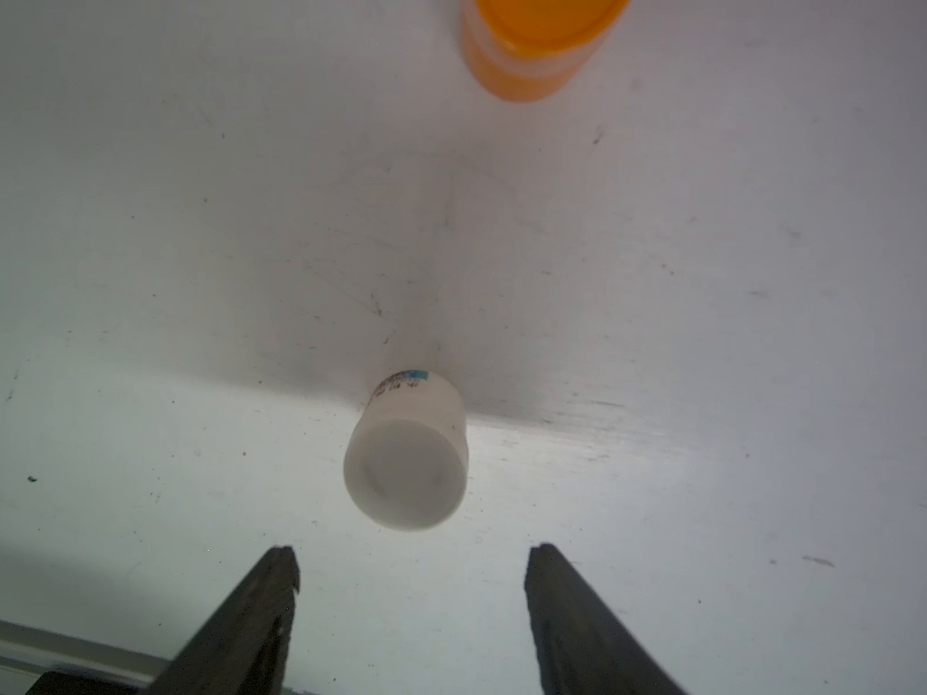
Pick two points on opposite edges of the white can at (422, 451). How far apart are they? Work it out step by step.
Physical size ≈ 3.2 cm
Edge pixels: (347, 444), (469, 456)
Apparent size = √((469 − 347)² + (456 − 444)²) = 123 px
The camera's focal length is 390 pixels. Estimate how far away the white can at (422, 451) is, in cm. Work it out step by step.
Depth = focal length × physical size ÷ apparent size = 390 × 3.2 ÷ 123 = 10.1 cm
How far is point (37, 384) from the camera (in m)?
0.153
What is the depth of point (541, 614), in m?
0.088
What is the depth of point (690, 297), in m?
0.113
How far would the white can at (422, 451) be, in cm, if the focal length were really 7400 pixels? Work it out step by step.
Depth = focal length × physical size ÷ apparent size = 7400 × 3.2 ÷ 123 = 192.5 cm
